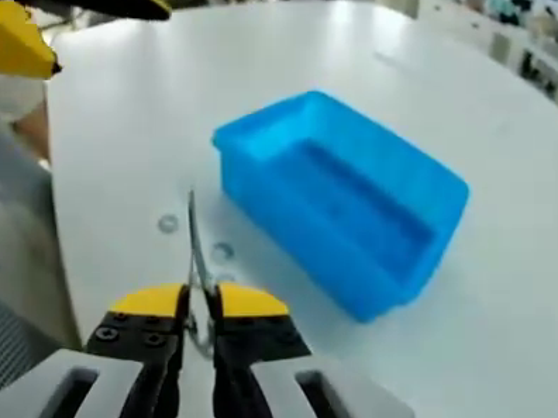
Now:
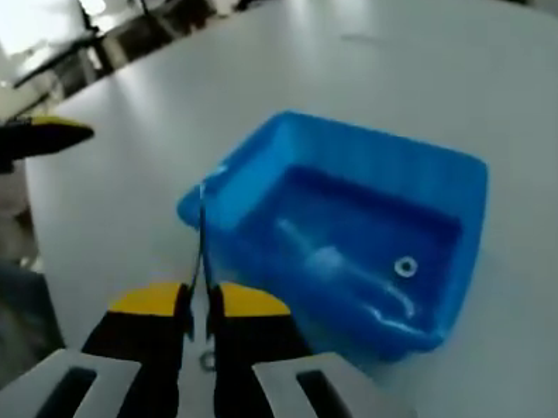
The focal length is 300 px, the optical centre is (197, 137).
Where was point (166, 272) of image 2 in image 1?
[176, 192]
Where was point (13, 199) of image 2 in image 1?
[18, 103]
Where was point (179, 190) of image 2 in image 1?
[202, 129]
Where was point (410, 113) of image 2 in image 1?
[416, 136]
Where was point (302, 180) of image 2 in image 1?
[314, 153]
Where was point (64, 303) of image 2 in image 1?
[66, 198]
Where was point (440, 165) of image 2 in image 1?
[432, 176]
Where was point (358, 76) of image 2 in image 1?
[381, 91]
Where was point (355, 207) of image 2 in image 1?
[352, 189]
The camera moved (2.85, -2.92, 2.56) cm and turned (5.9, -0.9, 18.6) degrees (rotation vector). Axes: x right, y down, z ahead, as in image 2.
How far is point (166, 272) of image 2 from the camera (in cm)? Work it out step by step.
Same point in image 1: (176, 192)
Lens distortion: too large to triangulate
Depth ≈ 20.5 cm
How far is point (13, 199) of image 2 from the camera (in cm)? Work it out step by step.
Same point in image 1: (18, 103)
Lens distortion: too large to triangulate
Depth ≈ 76.2 cm
